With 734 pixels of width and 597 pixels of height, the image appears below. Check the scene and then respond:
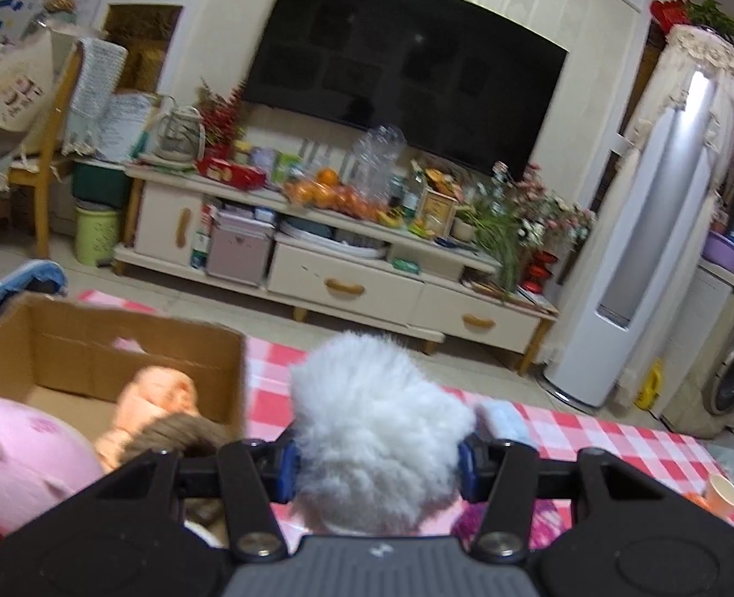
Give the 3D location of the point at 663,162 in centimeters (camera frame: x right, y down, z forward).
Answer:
(118.3, -57.4, 127.3)

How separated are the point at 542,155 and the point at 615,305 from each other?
729mm

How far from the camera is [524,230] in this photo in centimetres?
156.7

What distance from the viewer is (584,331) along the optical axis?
5.021 feet

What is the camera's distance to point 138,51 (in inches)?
53.38

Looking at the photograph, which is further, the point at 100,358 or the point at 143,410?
the point at 100,358

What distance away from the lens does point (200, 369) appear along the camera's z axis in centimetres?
32.9

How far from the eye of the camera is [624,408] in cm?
169.2

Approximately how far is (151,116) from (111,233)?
0.498m

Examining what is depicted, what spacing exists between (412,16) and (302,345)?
1.342 meters

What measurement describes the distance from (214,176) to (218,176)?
0.058 ft

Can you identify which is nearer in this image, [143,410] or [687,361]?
[143,410]

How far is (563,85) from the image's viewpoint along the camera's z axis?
4.959 ft

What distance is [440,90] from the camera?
146.8 centimetres

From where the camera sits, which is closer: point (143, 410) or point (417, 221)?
point (143, 410)

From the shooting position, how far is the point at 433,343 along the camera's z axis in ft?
5.238

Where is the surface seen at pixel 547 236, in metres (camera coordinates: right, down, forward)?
(0.788, -0.283, 1.669)

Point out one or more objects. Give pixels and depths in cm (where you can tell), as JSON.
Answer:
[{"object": "cardboard box", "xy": [81, 338], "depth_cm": 29.3}, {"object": "white fluffy ball", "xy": [378, 426], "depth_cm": 11.6}, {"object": "peach soft toy", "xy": [158, 399], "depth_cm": 27.9}, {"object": "pink pig plush", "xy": [26, 465]}, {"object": "paper cup", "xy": [724, 495]}]
